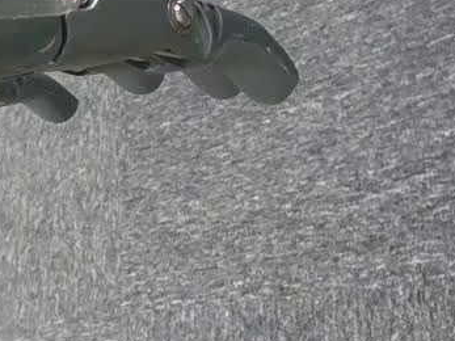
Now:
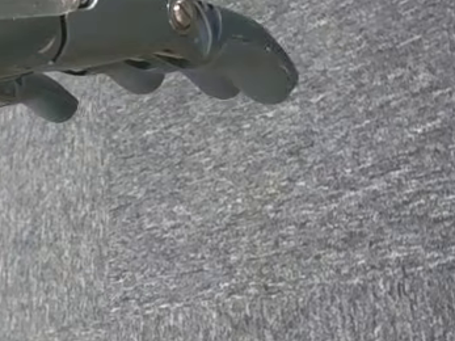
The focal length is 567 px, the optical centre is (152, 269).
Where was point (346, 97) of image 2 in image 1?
[372, 96]
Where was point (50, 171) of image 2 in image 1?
[64, 159]
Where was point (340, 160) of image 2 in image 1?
[362, 161]
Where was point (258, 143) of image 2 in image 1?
[278, 140]
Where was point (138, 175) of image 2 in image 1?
[153, 167]
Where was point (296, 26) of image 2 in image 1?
[323, 20]
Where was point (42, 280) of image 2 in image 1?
[53, 269]
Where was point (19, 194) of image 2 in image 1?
[31, 181]
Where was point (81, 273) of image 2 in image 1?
[93, 264]
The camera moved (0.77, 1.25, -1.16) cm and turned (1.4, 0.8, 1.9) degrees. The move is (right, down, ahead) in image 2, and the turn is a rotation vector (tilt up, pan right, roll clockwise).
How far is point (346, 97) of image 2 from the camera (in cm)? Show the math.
Same point in image 1: (372, 96)
Lens distortion: small
Corrected for the turn = (372, 96) rotated by (-1.4, -0.8, -1.9) degrees = (356, 105)
Disparity in x = 356 − 346 = 10 px
Pixels from centre = 356 − 152 = 204 px
Depth = (focal length × move right − pixels from centre × move ahead) / disparity = (567 × 0.77 − 204 × (-1.16)) / 10 = (436.59 − (-236.64)) / 10 = 673.23 / 10 = 67.3 cm
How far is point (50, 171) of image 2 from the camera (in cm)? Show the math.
Same point in image 1: (64, 159)
Lens distortion: small
Corrected for the turn = (64, 159) rotated by (-1.4, -0.8, -1.9) degrees = (53, 176)
Disparity in y = 176 − 171 = 5 px, too small to triangulate
Depth ≈ 106.7 cm
